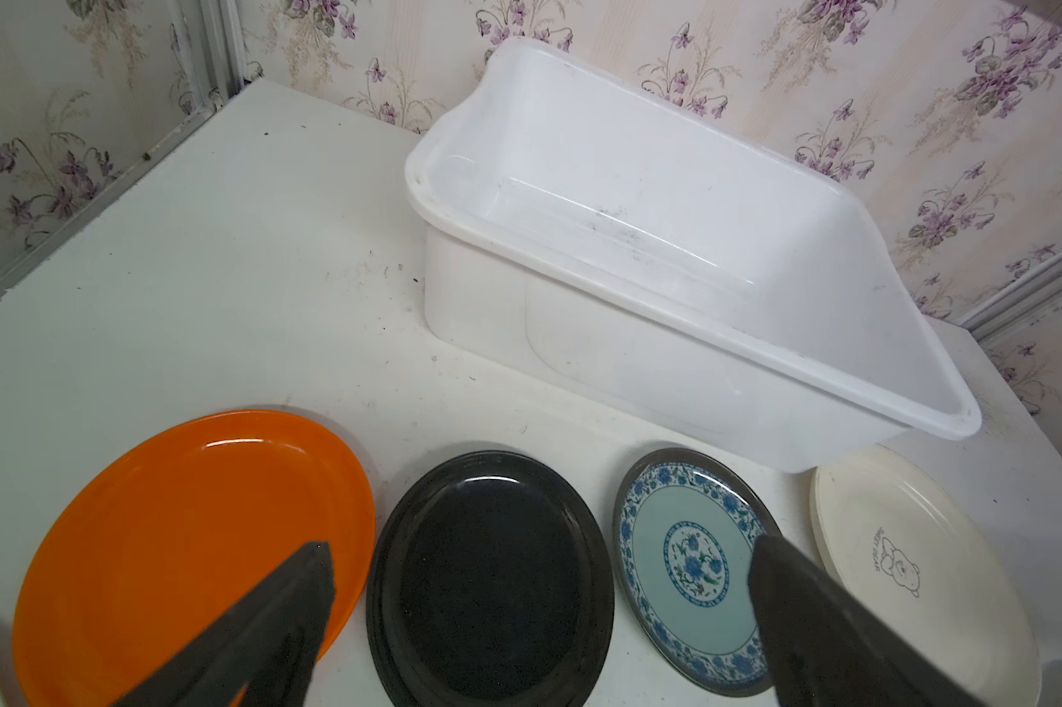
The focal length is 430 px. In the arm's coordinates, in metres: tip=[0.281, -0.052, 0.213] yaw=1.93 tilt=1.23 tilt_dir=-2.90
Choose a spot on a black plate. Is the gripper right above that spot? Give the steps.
Black plate: pixel (491, 577)
Spot straight below the gripper: (437, 664)
Gap right in the picture ≈ 0.026 m
Gap up in the picture ≈ 0.041 m
Picture right, in the arm's axes = (cos(yaw), sin(yaw)) = (cos(1.93), sin(1.93)) = (-0.352, 0.936)
Picture up, in the arm's axes = (-sin(yaw), cos(yaw)) = (-0.936, -0.352)
Move = gap right × picture right + gap up × picture up = 0.026 × (-0.352, 0.936) + 0.041 × (-0.936, -0.352) = (-0.048, 0.010) m
Target = tip + move = (0.281, -0.052) + (-0.048, 0.010) = (0.233, -0.042) m
Distance to move = √((-0.048)² + 0.010²) = 0.049 m
Lined up (within 0.02 m)? 0.049 ≥ 0.02, so no
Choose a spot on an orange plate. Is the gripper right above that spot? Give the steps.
Orange plate: pixel (183, 524)
Spot straight below the gripper: (437, 664)
Gap right in the picture ≈ -0.143 m
Gap up in the picture ≈ 0.052 m
Picture right, in the arm's axes = (cos(yaw), sin(yaw)) = (cos(1.93), sin(1.93)) = (-0.352, 0.936)
Picture up, in the arm's axes = (-sin(yaw), cos(yaw)) = (-0.936, -0.352)
Move = gap right × picture right + gap up × picture up = -0.143 × (-0.352, 0.936) + 0.052 × (-0.936, -0.352) = (0.002, -0.152) m
Target = tip + move = (0.281, -0.052) + (0.002, -0.152) = (0.283, -0.204) m
Distance to move = √(0.002² + (-0.152)²) = 0.152 m
Lined up (within 0.02 m)? 0.152 ≥ 0.02, so no
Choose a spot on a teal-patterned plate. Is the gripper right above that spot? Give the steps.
Teal-patterned plate: pixel (691, 519)
Spot straight below the gripper: (437, 664)
Gap right in the picture ≈ 0.184 m
Gap up in the picture ≈ 0.092 m
Picture right, in the arm's axes = (cos(yaw), sin(yaw)) = (cos(1.93), sin(1.93)) = (-0.352, 0.936)
Picture up, in the arm's axes = (-sin(yaw), cos(yaw)) = (-0.936, -0.352)
Move = gap right × picture right + gap up × picture up = 0.184 × (-0.352, 0.936) + 0.092 × (-0.936, -0.352) = (-0.151, 0.140) m
Target = tip + move = (0.281, -0.052) + (-0.151, 0.140) = (0.130, 0.088) m
Distance to move = √((-0.151)² + 0.140²) = 0.206 m
Lined up (within 0.02 m)? 0.206 ≥ 0.02, so no
